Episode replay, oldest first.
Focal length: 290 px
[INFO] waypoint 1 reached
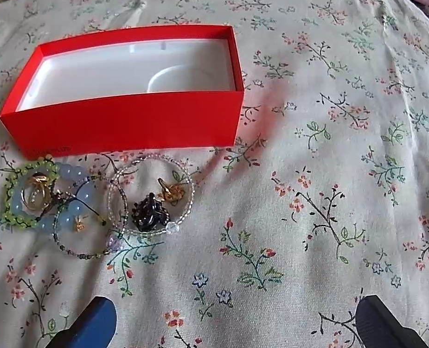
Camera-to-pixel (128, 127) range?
approximately 19.9 cm
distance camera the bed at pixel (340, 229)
approximately 19.3 cm
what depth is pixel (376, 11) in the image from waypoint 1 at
approximately 35.0 cm
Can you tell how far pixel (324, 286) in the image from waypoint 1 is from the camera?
approximately 16.8 cm
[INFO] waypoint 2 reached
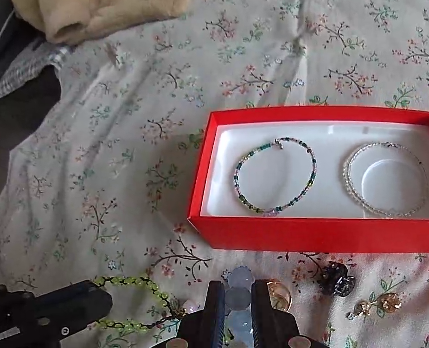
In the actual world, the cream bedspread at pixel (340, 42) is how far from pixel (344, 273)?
approximately 28.1 cm
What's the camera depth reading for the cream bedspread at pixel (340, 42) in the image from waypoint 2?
approximately 30.9 cm
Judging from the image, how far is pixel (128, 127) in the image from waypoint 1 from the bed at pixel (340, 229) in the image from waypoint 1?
approximately 17.2 cm
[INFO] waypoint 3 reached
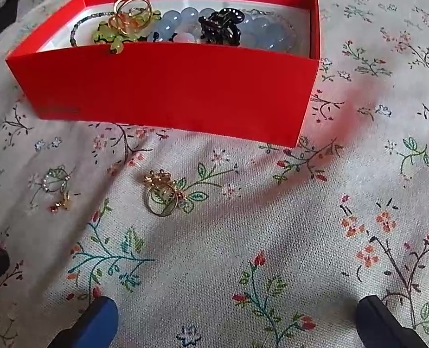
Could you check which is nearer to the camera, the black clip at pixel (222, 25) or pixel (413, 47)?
the black clip at pixel (222, 25)
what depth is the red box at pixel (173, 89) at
approximately 13.7 cm
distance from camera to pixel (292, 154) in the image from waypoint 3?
approximately 14.7 cm
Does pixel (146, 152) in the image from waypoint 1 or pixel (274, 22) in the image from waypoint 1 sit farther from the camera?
pixel (274, 22) in the image from waypoint 1
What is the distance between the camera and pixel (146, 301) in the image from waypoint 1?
approximately 16.2 cm
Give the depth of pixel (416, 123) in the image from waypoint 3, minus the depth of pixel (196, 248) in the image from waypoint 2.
-7.1 cm
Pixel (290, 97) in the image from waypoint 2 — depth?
approximately 28.3 cm
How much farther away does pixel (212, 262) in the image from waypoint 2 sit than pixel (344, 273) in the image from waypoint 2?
approximately 4.2 cm
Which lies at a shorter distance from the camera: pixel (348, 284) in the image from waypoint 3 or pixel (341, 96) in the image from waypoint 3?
pixel (348, 284) in the image from waypoint 3
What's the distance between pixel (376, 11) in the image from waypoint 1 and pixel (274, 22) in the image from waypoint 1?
approximately 19.2 cm
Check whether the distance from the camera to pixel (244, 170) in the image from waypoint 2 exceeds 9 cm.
yes
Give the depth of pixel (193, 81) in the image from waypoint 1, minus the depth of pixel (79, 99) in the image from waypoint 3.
6.1 cm
